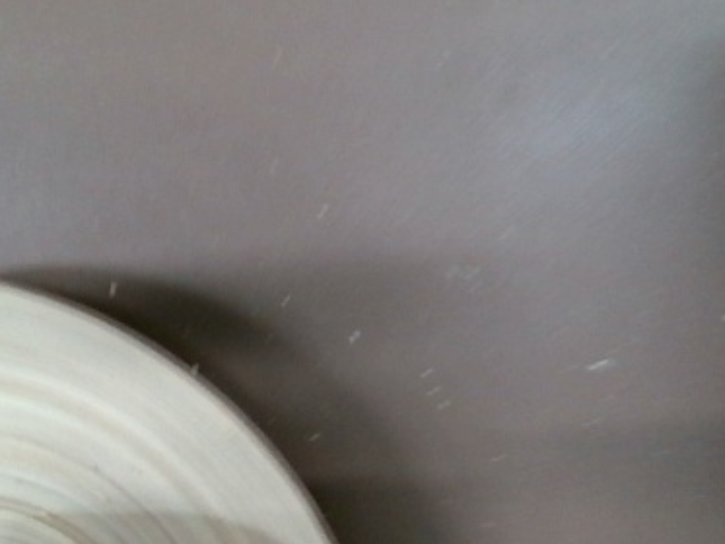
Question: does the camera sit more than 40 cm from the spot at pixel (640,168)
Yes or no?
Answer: No

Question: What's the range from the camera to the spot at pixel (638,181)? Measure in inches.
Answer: 10.0 in

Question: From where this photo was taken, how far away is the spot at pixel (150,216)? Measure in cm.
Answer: 26.9 cm

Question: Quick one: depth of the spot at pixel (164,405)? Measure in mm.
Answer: 239 mm

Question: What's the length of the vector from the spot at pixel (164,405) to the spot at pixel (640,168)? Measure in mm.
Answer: 175 mm

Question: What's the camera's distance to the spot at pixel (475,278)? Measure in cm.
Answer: 26.1 cm

